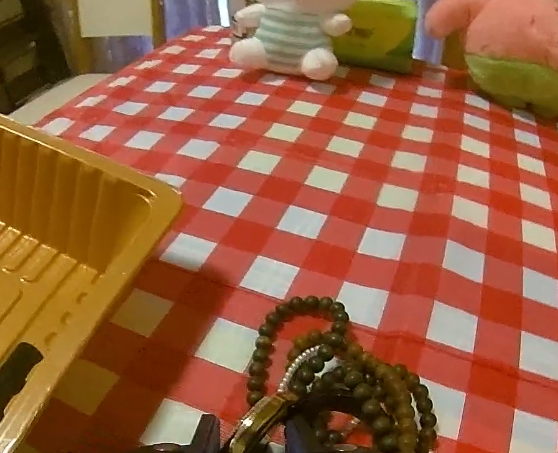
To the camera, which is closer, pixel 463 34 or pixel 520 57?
pixel 520 57

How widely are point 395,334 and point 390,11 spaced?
0.396 m

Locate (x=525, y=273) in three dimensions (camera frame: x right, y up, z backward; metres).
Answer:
(0.159, -0.024, -0.270)

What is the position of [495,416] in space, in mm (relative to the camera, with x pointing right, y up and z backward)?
(106, -86, -193)

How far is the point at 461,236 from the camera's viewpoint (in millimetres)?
296

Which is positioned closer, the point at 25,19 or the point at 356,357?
the point at 356,357

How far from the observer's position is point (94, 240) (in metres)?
0.259

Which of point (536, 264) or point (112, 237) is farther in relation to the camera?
point (536, 264)

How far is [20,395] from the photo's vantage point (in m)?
0.142

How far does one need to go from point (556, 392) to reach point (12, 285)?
0.311 m

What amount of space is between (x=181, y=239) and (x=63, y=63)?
2129 millimetres

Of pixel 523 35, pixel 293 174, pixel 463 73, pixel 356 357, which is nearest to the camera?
pixel 356 357

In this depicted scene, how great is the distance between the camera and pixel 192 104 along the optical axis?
17.67 inches

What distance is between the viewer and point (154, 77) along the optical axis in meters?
0.508

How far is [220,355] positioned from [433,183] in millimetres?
215

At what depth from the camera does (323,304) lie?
0.245m

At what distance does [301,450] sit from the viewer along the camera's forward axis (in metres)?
0.094

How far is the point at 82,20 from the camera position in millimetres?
1421

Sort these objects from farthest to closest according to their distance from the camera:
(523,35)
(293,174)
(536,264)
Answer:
(523,35)
(293,174)
(536,264)

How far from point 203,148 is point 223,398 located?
0.229 m

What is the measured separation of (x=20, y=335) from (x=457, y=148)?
14.45 inches

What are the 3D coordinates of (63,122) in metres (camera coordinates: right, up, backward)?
(-0.215, 0.114, -0.432)

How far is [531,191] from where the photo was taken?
34.5 centimetres
